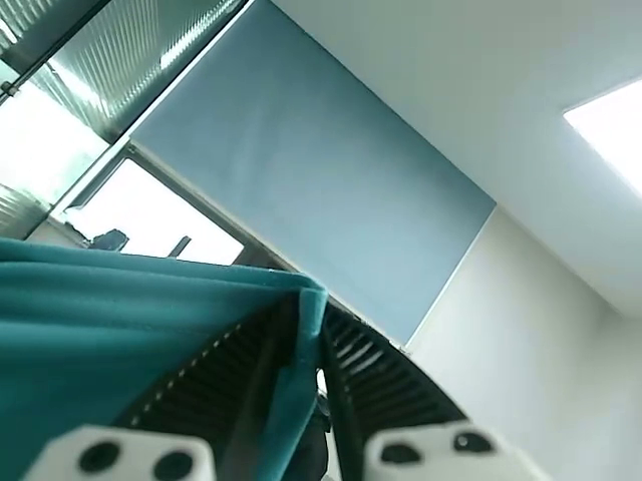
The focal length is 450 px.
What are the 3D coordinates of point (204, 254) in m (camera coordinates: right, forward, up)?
(-0.631, 2.255, -0.066)

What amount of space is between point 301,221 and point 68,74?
1128mm

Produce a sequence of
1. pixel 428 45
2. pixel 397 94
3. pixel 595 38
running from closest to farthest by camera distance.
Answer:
pixel 595 38, pixel 428 45, pixel 397 94

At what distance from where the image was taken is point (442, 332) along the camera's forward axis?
2.385 metres

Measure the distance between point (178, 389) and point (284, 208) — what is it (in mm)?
2154

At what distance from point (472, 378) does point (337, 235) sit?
1052 mm

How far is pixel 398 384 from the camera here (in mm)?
95

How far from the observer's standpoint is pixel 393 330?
2.330 metres

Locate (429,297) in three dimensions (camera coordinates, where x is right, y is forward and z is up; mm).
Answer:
(520, 2374, -296)

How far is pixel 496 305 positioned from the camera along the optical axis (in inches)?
96.60

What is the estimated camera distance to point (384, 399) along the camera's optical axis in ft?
0.300

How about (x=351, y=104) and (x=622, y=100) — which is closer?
(x=622, y=100)

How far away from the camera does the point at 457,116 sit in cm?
203.2

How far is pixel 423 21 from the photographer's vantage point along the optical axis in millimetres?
1705

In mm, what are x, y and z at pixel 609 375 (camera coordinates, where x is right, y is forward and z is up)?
(1567, 2550, -757)

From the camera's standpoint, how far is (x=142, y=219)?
2.207 meters

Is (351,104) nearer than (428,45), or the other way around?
(428,45)

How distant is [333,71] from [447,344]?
4.993ft

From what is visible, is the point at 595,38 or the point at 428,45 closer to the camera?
the point at 595,38

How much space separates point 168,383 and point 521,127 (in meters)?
2.008

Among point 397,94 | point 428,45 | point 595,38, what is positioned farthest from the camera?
point 397,94

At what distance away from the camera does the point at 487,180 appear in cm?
231.9

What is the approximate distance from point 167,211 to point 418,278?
131.7 cm
